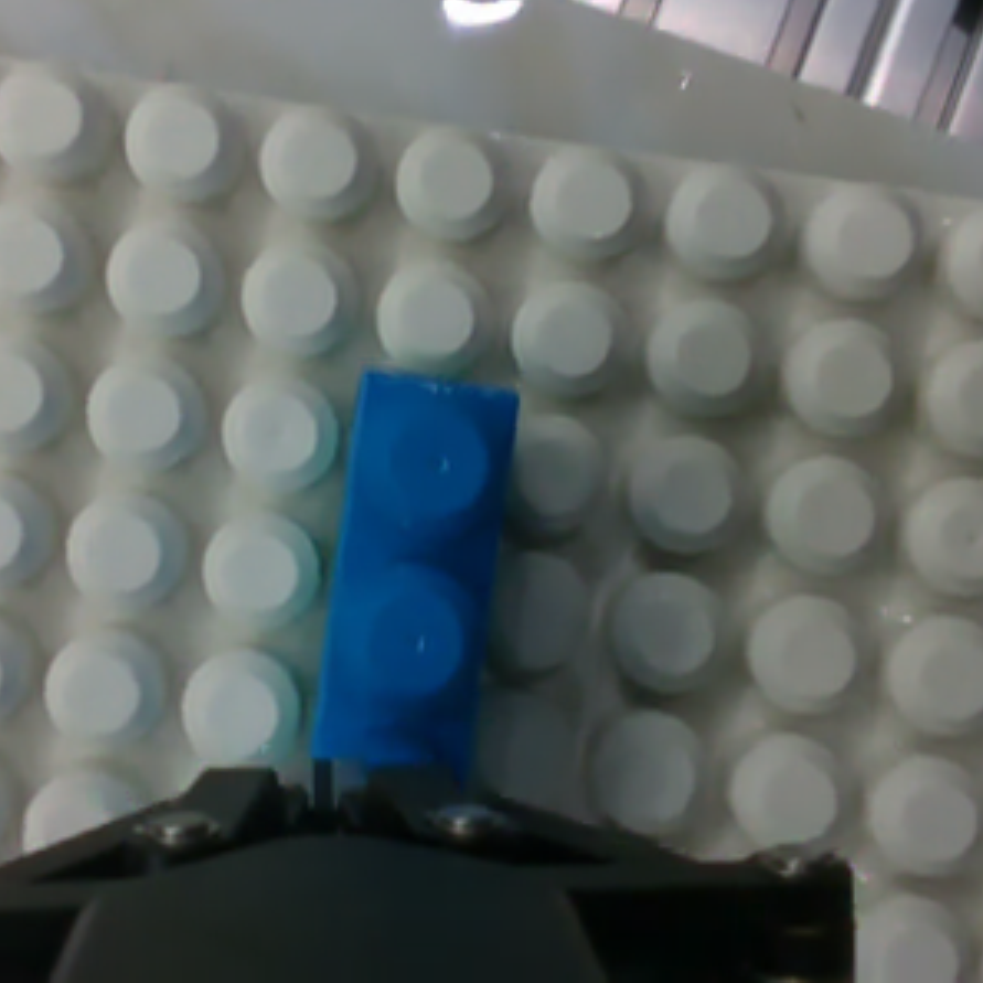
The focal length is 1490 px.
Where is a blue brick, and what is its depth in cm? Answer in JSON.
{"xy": [431, 438], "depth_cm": 27.8}
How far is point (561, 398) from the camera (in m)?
0.35
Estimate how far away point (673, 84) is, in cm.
38.3
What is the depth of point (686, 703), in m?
0.35
